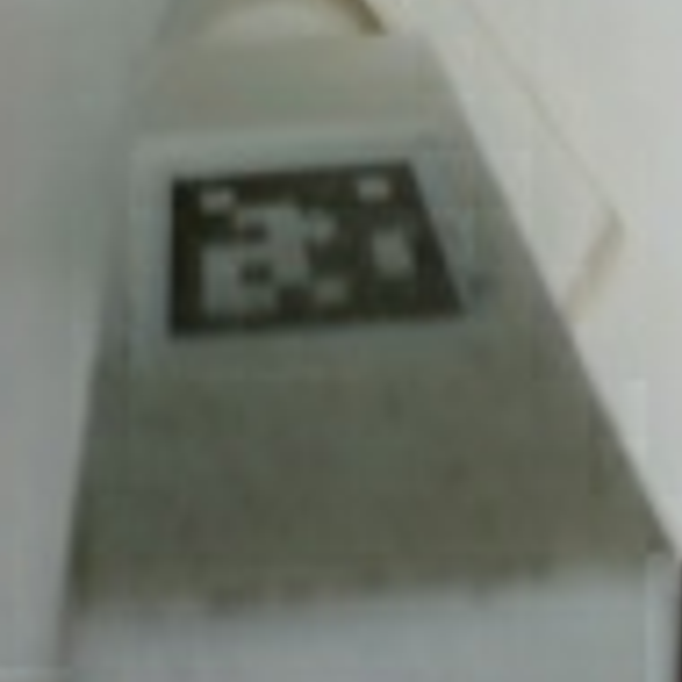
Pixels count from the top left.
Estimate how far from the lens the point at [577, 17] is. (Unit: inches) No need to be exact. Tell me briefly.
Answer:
The camera is separated from the point at [577, 17] by 5 in.
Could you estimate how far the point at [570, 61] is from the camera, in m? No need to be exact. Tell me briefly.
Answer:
The point at [570, 61] appears at a camera distance of 0.12 m.
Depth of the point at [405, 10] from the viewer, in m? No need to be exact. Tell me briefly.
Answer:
The z-distance from the camera to the point at [405, 10] is 0.11 m.
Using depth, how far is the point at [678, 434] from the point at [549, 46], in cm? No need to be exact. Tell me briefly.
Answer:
The point at [549, 46] lies at a distance from the point at [678, 434] of about 3 cm.
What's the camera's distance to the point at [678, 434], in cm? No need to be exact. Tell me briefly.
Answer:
Measured from the camera, the point at [678, 434] is 13 cm away.
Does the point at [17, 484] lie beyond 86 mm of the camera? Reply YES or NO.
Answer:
YES
